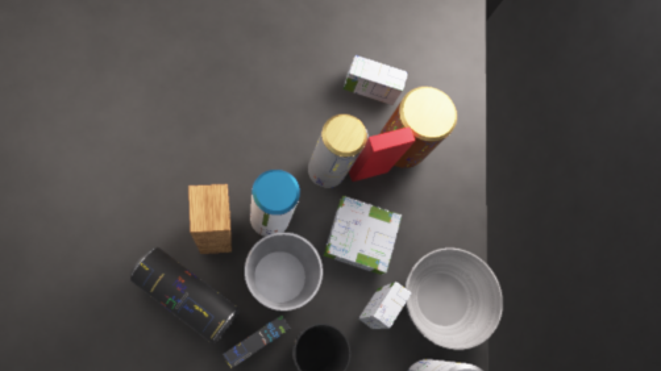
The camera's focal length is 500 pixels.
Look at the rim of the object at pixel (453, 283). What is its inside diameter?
12 centimeters.
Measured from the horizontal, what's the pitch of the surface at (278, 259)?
1 degree.
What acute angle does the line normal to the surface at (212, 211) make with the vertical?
0 degrees.
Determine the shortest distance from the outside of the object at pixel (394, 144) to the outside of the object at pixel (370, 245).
3 centimeters.
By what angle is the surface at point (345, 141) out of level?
0 degrees.
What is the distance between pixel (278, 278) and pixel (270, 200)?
15 centimeters.
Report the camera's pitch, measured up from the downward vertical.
20 degrees.
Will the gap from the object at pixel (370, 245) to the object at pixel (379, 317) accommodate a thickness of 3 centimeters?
Nope.
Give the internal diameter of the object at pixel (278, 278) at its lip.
9 centimeters.
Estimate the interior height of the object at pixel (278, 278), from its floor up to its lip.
6 centimeters.
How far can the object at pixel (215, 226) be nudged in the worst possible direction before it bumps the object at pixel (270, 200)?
3 centimeters.
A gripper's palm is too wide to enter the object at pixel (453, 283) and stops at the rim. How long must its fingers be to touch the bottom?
4 centimeters.
